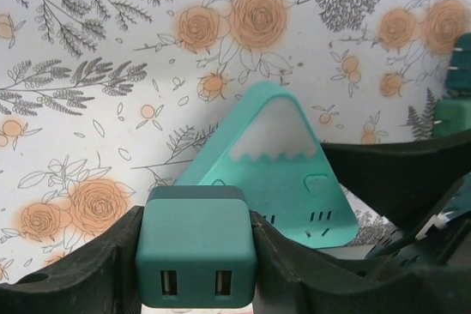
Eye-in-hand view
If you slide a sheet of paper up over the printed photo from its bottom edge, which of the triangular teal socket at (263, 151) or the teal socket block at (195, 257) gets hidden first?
the teal socket block
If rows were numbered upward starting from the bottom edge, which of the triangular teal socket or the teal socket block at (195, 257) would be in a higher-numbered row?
the triangular teal socket
